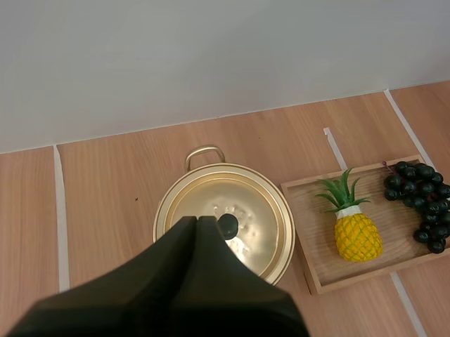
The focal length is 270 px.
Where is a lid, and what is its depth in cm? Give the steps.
Pixel: (216, 189)
Edge pixels: (170, 187), (292, 233)
Span in the image = sqrt((292 - 170)**2 + (233 - 187)**2) = 130 px
Real span ~ 16.3 cm
Depth = focal length * real span / span in the image = 270 * 16.3 / 130 = 33.9 cm
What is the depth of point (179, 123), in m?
0.470
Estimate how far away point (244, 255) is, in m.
0.319
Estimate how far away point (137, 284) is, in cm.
6.3
